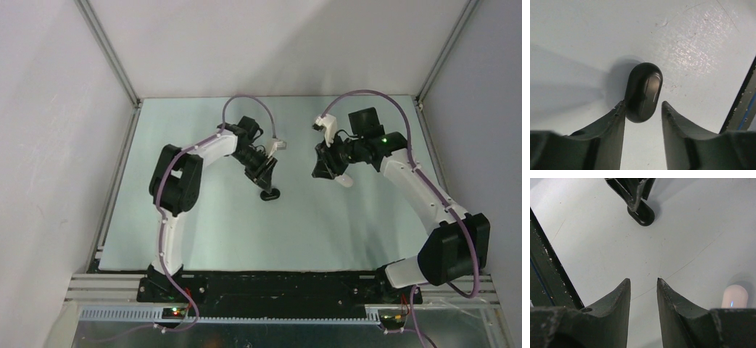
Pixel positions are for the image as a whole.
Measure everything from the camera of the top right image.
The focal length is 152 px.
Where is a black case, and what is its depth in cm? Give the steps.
Location: (643, 90)
Endpoints: (635, 122), (649, 63)
Span in the image = √((649 - 635)² + (122 - 63)²) = 61 px
Real span ≈ 6.5 cm
Distance from the camera = focal length · real span / span in the image = 152 · 6.5 / 61 = 16.2 cm
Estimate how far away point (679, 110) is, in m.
0.230
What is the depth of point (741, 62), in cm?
28.8
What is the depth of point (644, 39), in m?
0.162
